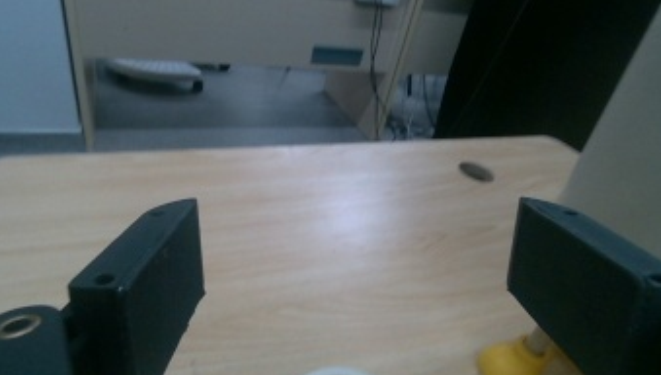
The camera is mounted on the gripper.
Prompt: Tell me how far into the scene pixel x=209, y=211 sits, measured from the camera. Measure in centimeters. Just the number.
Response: 39.0

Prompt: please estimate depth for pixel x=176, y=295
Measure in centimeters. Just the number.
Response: 8.1

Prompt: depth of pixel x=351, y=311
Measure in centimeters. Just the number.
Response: 32.9

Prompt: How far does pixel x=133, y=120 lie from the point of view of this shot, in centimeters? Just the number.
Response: 164.2

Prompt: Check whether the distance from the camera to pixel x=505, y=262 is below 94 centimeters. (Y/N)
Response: Y

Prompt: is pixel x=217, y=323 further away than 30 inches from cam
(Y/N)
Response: N

